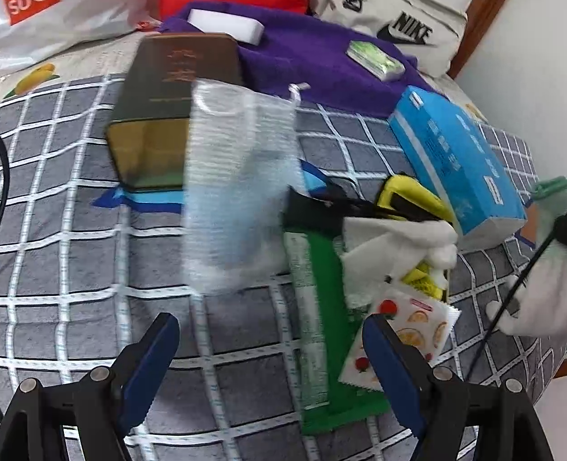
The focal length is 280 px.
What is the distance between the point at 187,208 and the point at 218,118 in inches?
1.78

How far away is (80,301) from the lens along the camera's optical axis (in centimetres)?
11.6

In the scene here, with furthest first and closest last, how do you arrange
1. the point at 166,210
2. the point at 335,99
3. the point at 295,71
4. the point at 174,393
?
the point at 335,99
the point at 295,71
the point at 166,210
the point at 174,393

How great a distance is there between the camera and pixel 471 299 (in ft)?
0.617

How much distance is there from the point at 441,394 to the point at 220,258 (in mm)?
113

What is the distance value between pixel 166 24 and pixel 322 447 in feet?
1.301

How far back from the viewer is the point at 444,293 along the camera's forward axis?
16.7cm

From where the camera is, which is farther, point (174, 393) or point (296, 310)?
point (296, 310)

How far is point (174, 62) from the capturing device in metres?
0.145

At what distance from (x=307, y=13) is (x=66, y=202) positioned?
46.9cm

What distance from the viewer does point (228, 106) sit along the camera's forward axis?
12.3 centimetres

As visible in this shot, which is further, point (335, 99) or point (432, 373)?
point (335, 99)

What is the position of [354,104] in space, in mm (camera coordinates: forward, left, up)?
(259, -73, 130)

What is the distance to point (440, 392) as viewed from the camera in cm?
6.2

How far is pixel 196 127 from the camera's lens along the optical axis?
0.390 ft

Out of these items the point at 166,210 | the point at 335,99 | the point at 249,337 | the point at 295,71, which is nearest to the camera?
the point at 249,337

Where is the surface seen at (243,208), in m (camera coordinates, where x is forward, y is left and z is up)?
(0.142, 0.021, 0.012)

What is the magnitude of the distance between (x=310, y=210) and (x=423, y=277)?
80 millimetres

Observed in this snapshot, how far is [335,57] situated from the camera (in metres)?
0.331

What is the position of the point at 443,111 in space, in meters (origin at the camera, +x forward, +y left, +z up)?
(0.218, -0.155, 0.116)

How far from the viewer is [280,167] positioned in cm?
16.4

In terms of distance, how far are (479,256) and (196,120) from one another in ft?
0.836

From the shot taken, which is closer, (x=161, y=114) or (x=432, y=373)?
(x=432, y=373)
